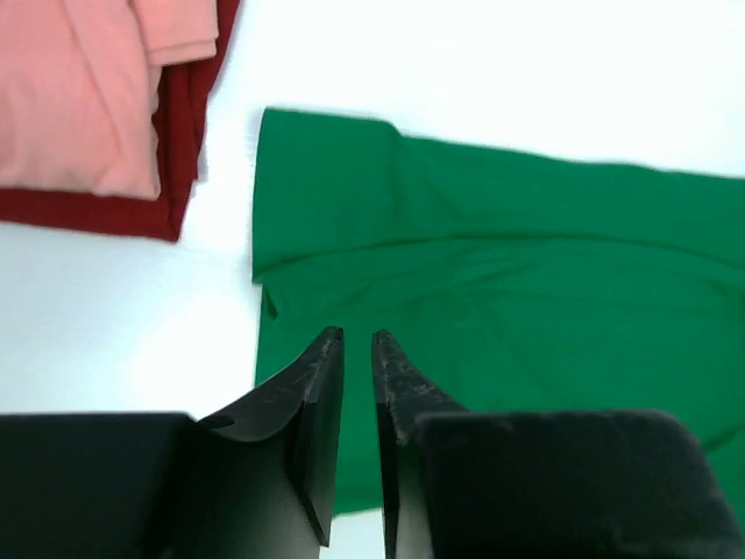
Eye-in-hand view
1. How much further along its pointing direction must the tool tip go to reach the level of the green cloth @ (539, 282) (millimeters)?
119 mm
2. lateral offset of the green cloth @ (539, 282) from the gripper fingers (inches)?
4.7 in to the right
